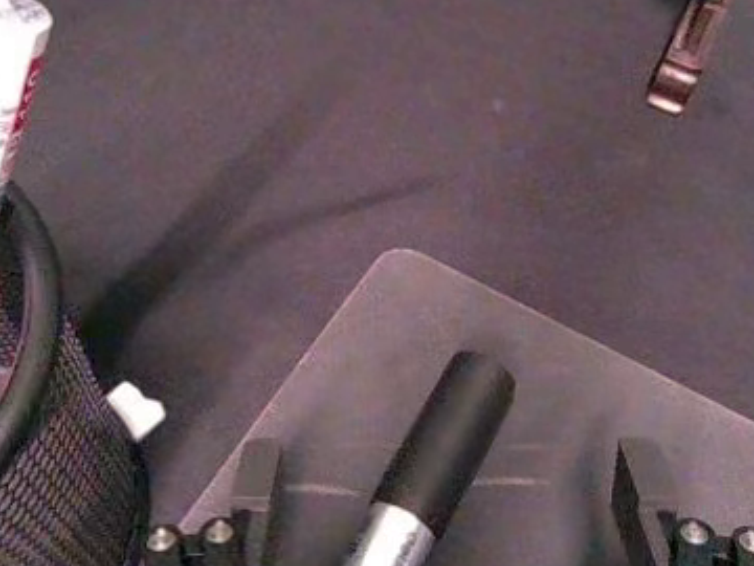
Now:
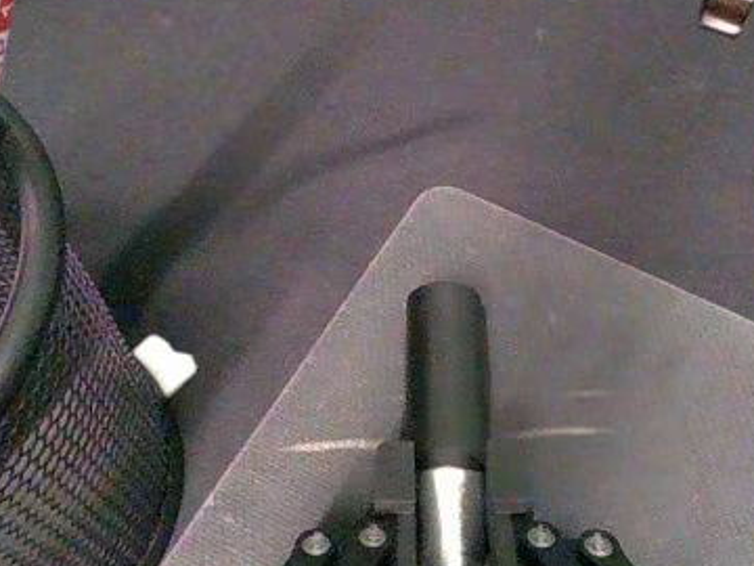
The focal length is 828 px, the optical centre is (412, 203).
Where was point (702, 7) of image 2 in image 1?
[648, 87]
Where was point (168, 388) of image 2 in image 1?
[138, 433]
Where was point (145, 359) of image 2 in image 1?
[117, 405]
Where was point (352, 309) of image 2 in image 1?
[313, 362]
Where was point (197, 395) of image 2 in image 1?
[165, 440]
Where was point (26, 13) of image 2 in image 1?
hidden
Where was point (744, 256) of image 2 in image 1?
[675, 323]
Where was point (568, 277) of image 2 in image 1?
[513, 338]
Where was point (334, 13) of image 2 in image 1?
[306, 78]
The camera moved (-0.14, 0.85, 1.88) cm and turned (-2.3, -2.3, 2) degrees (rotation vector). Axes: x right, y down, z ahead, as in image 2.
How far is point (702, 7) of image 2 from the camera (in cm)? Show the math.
In image 1: (648, 87)
Lens distortion: small
With the camera's turn undone = (648, 87) rotated by (2.3, 2.3, -2) degrees = (681, 42)
Disparity in y = 42 - 7 = 35 px
Pixels from centre = 42 - 203 = -161 px
Depth = (focal length * move down - pixels from centre * move ahead) / disparity = (828 * 0.85 - (-161) * 1.88) / 35 = (703.8 - (-302.68)) / 35 = 1006.48 / 35 = 28.8 cm
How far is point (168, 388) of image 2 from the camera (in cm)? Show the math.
In image 1: (138, 433)
Lens distortion: small
With the camera's turn undone = (138, 433) rotated by (2.3, 2.3, -2) degrees = (184, 404)
Disparity in x = 184 - 168 = 16 px
Pixels from centre = 184 - 412 = -228 px
Depth = (focal length * move right - pixels from centre * move ahead) / disparity = (828 * (-0.14) - (-228) * 1.88) / 16 = (-115.92 - (-428.64)) / 16 = 312.72 / 16 = 19.5 cm
